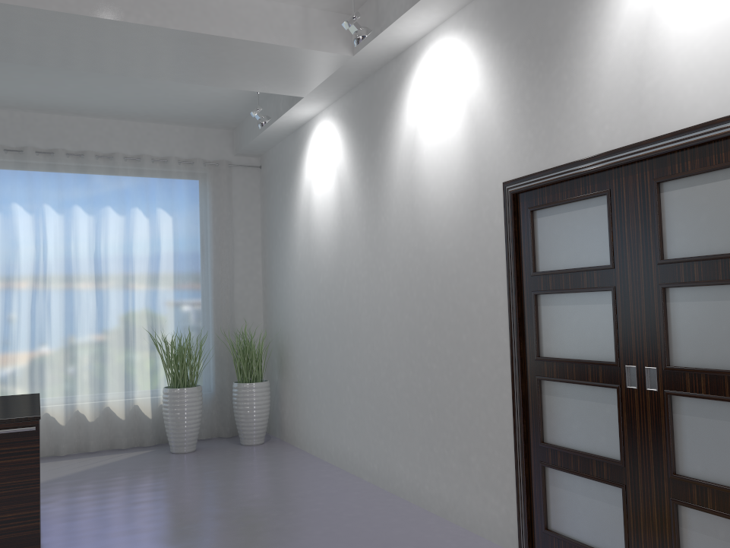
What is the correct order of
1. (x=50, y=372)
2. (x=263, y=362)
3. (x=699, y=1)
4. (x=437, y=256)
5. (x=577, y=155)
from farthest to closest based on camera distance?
1. (x=263, y=362)
2. (x=50, y=372)
3. (x=437, y=256)
4. (x=577, y=155)
5. (x=699, y=1)

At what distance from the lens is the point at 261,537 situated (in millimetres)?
4124

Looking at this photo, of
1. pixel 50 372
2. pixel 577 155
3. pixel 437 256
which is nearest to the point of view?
pixel 577 155

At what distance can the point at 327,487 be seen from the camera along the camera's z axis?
524cm

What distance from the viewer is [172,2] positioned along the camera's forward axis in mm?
4321

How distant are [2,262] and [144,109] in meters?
2.07

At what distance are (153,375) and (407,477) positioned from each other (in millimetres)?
3516

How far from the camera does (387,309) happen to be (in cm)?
506

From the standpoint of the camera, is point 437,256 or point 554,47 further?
point 437,256

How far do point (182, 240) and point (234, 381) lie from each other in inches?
65.6

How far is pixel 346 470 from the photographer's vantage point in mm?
5748

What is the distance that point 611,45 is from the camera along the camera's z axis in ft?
10.1

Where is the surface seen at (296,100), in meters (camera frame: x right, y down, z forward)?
(-0.60, -1.52, 5.93)

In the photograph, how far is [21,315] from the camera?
265 inches

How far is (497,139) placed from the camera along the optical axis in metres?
3.83

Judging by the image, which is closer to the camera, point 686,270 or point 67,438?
point 686,270

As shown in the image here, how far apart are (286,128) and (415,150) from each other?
2411mm

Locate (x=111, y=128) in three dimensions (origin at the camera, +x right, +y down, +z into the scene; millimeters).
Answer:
(-2726, -1559, 7260)

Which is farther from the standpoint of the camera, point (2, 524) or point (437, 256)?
point (437, 256)

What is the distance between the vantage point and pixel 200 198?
7.52 metres

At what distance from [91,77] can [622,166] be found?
4.79 m

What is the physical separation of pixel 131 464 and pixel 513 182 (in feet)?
15.1

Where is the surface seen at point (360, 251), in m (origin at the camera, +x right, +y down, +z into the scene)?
(-0.04, -0.18, 5.48)
